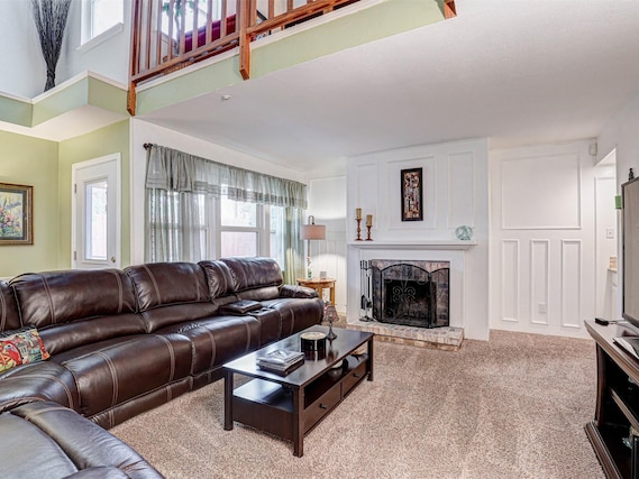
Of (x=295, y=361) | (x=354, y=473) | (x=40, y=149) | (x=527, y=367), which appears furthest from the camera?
(x=40, y=149)

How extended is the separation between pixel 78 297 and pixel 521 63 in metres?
3.38

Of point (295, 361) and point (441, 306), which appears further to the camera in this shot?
point (441, 306)

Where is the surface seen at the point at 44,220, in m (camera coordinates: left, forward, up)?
(3.12, 3.97, 0.22)

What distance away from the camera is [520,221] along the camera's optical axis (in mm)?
4257

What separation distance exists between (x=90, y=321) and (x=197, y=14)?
2636mm

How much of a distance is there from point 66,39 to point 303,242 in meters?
4.02

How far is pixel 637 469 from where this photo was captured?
1338mm

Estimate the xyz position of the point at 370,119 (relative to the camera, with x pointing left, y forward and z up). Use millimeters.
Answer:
(-484, 3318, 1148)

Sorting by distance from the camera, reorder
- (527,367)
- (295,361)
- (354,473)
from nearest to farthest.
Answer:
1. (354,473)
2. (295,361)
3. (527,367)

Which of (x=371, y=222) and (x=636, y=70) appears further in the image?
(x=371, y=222)

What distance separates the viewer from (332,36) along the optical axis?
2242 millimetres

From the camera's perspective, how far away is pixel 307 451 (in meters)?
1.84

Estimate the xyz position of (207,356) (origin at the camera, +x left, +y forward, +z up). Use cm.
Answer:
(81, 252, -84)

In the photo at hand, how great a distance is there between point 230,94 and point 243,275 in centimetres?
184

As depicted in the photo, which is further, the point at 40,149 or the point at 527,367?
the point at 40,149

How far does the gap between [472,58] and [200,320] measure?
285cm

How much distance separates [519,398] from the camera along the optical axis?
2.44 metres

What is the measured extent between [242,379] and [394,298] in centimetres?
225

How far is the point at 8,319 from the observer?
6.82ft

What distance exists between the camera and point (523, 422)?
2120 mm

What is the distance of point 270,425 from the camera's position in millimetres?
1941

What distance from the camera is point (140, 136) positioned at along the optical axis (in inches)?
138
